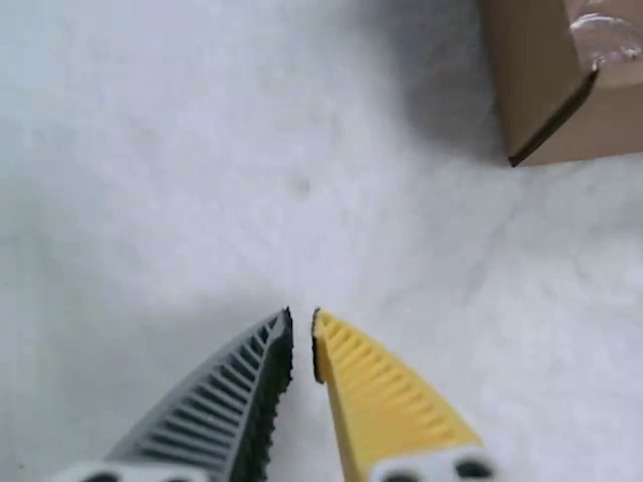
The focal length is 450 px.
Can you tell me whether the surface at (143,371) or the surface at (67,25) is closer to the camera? Between the surface at (143,371) and the surface at (67,25), the one closer to the camera is the surface at (143,371).
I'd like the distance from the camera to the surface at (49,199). The depth of the surface at (49,199) is 6.5 in.
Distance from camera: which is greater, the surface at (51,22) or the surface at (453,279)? Of the two, the surface at (51,22) and the surface at (453,279), the farther is the surface at (51,22).
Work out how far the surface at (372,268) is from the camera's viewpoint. The camera depth at the surface at (372,268) is 5.9 in.
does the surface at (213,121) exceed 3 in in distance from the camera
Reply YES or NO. YES.
